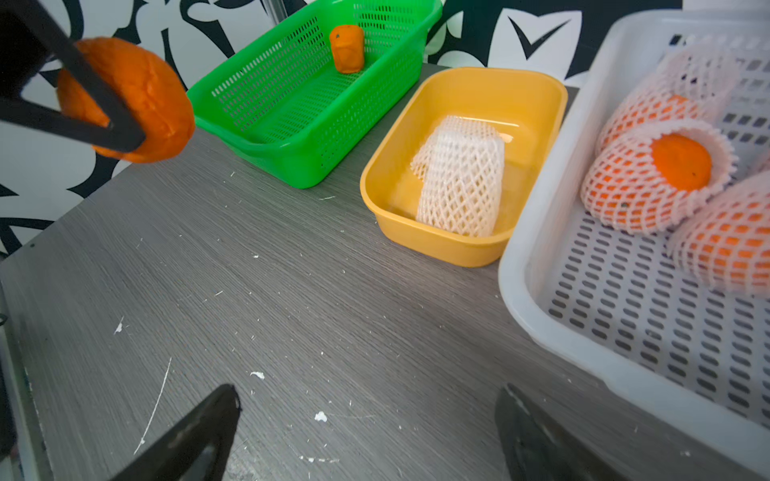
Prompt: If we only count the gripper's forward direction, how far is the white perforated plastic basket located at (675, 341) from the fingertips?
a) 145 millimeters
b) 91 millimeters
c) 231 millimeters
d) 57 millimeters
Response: b) 91 millimeters

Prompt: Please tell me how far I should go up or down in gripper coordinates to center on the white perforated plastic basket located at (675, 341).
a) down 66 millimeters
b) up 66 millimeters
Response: a) down 66 millimeters

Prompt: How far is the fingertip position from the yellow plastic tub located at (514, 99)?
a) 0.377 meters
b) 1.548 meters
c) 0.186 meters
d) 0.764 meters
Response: a) 0.377 meters

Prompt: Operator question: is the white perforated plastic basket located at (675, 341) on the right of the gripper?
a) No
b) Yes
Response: b) Yes

